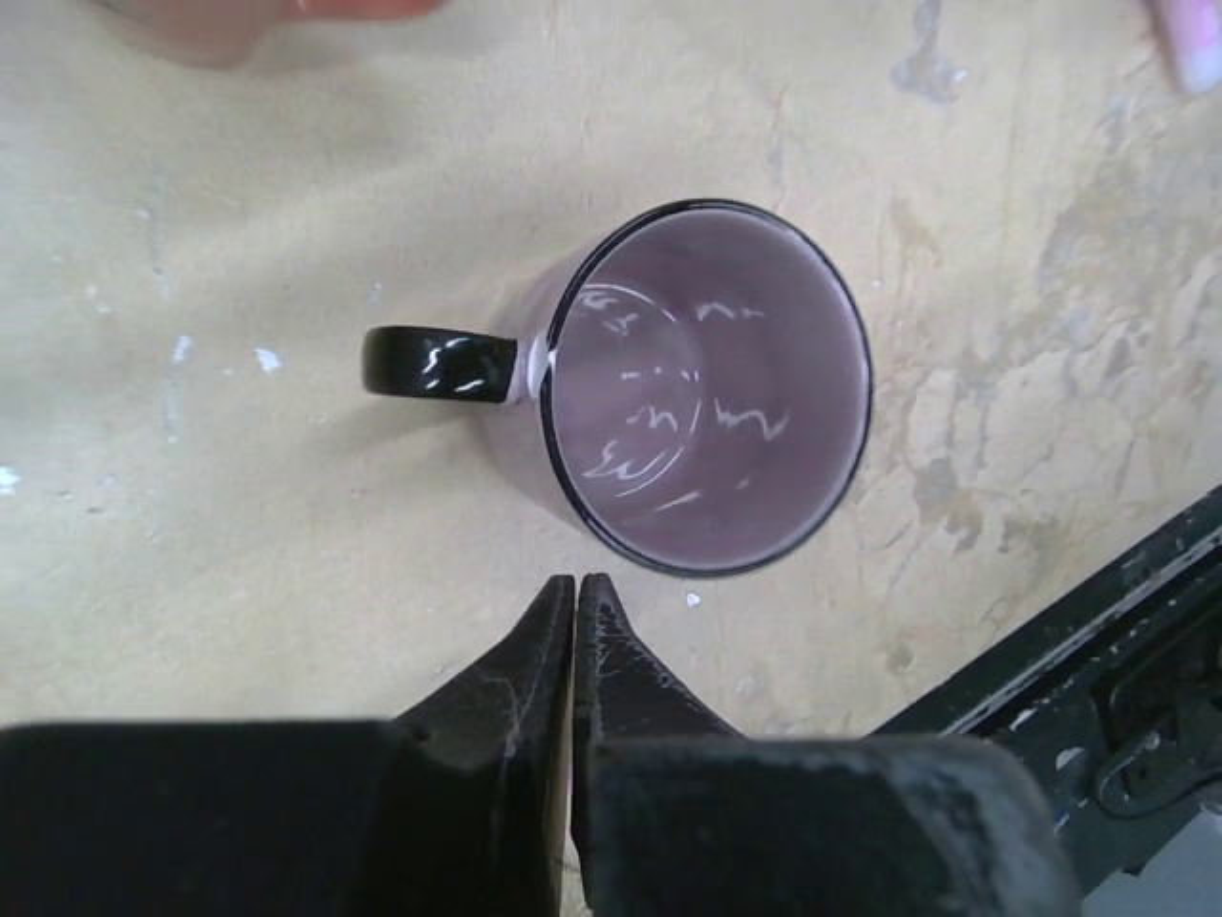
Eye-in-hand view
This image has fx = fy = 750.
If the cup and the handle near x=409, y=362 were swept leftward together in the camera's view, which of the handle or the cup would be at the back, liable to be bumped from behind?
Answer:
the cup
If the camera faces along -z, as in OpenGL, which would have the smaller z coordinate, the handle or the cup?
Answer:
the cup
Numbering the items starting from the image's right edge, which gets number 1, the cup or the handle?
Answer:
the cup
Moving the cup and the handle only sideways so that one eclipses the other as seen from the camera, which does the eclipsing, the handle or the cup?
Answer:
the handle
